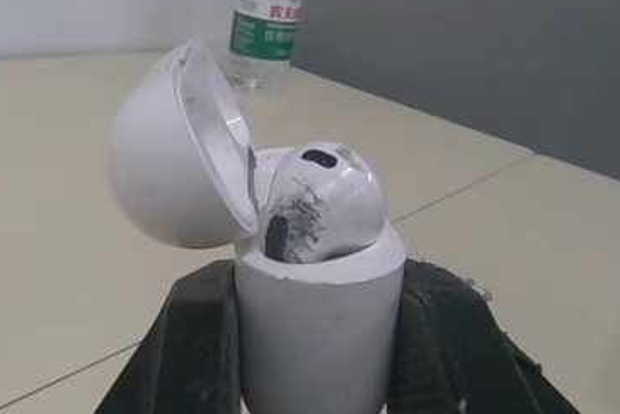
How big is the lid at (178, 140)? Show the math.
True size ~ 2.4 cm
Edges: (172, 49), (186, 246)
Apparent size = sqrt((186 - 172)**2 + (246 - 49)**2) = 197 px
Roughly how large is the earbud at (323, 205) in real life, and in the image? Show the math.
True size ~ 1.4 cm
Edges: (323, 143), (323, 261)
Apparent size = 261 - 143 = 118 px
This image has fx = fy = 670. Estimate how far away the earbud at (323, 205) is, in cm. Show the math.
Distance from the camera = focal length * true size / apparent size = 670 * 1.4 / 118 = 7.9 cm
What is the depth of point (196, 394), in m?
0.064
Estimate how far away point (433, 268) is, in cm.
8.3
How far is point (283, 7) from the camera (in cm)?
65.8
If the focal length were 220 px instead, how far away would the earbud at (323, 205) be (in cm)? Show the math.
Distance from the camera = focal length * true size / apparent size = 220 * 1.4 / 118 = 2.6 cm
